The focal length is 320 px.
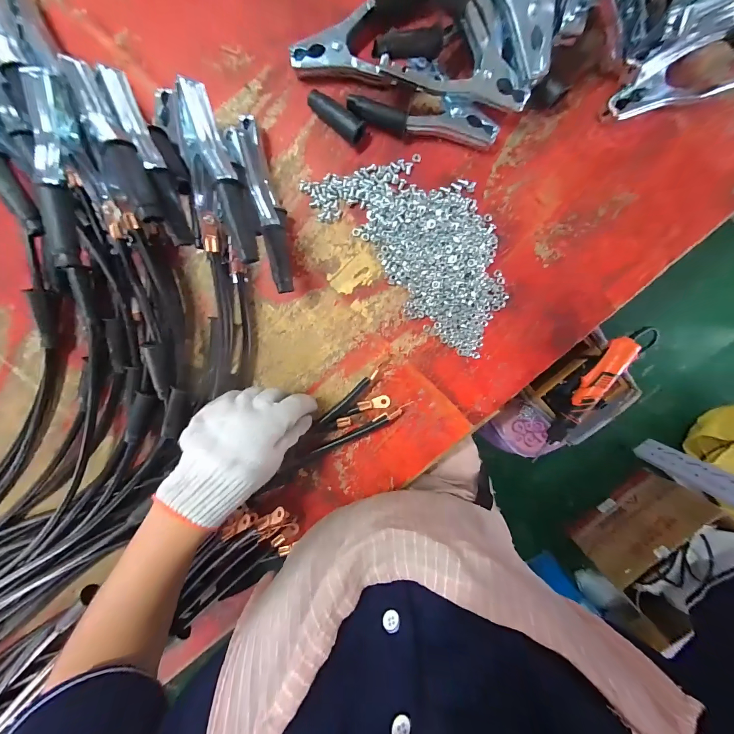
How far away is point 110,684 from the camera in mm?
222

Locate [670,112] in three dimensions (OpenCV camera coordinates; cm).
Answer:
(30.5, -25.6, 32.0)

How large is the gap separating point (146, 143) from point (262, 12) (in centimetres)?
19.0

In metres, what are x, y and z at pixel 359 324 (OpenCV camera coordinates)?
(-0.009, -0.048, 0.359)

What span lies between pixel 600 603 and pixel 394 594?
1439mm

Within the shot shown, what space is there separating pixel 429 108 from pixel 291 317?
25.7 centimetres

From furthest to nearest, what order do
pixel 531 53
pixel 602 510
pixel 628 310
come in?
pixel 628 310, pixel 602 510, pixel 531 53

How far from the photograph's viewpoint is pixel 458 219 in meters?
0.330

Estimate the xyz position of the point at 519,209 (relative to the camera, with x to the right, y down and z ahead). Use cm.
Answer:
(16.2, -16.8, 33.7)

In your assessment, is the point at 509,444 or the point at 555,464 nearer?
the point at 509,444

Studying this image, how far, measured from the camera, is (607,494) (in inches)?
50.86

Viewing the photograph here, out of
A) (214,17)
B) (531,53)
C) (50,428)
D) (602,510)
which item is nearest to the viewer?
(531,53)

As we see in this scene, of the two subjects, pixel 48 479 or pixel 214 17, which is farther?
pixel 48 479

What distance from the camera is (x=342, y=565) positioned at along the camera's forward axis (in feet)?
0.647

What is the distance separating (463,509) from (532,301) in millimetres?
243

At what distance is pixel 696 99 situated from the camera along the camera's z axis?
1.028 feet

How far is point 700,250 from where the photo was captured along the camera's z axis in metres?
1.075

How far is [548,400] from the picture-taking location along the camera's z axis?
2.135 ft

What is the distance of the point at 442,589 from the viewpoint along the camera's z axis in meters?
0.192

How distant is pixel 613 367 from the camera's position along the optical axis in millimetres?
588

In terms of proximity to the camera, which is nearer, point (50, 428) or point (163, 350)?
point (163, 350)

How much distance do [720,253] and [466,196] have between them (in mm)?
1264

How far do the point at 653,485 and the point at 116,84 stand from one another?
165.9 centimetres
